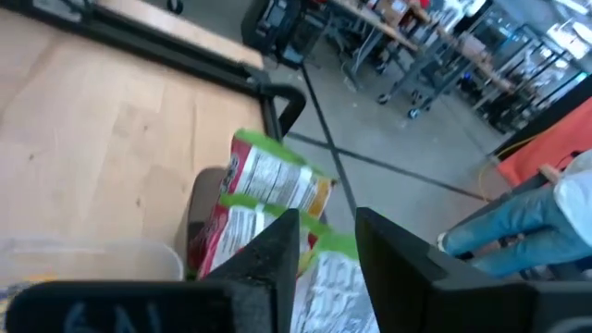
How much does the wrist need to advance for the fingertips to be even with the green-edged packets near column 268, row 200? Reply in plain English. Along the tool axis, the green-edged packets near column 268, row 200 sits beyond the tool tip by 154 mm.
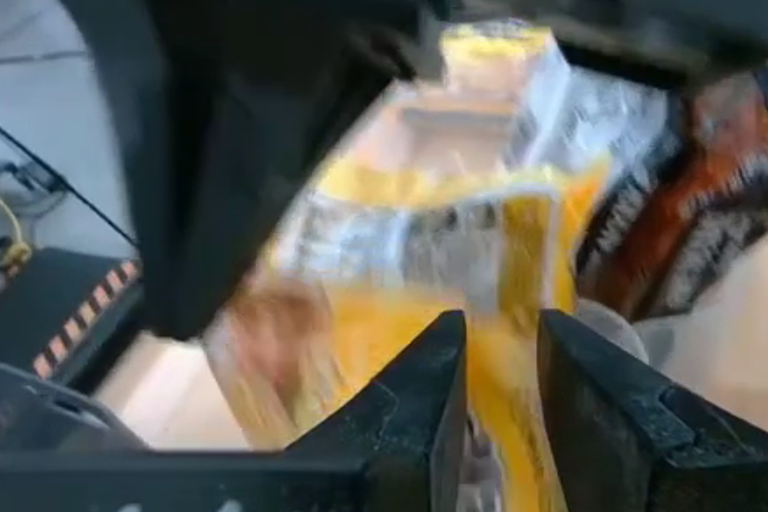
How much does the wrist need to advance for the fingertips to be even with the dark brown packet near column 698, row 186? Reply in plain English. Along the tool axis, the dark brown packet near column 698, row 186 sits beyond the tool tip by 60 mm.
